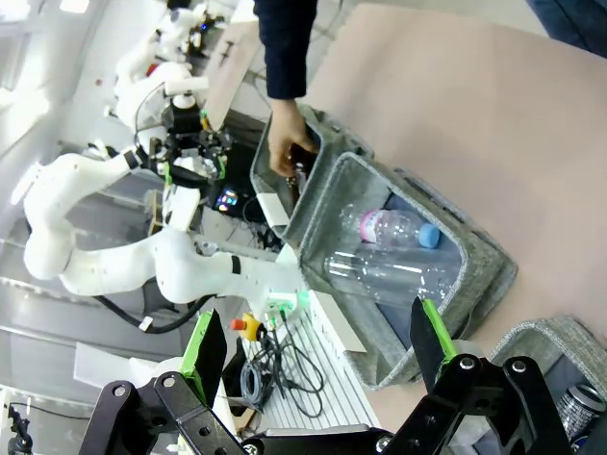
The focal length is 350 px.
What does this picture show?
A robot workspace seen past a gripper's black and green fingers, with grey fabric bins on a table, a person reaching into one of them, and white robot arms to the side.
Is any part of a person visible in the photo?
Yes, a hand and arm.
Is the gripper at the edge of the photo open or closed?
Open
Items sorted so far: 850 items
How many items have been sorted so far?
850 items
Say the depth of point (130, 61).
148.8 centimeters.
Depth estimate for the point at (582, 403), please.
24.0 centimeters.
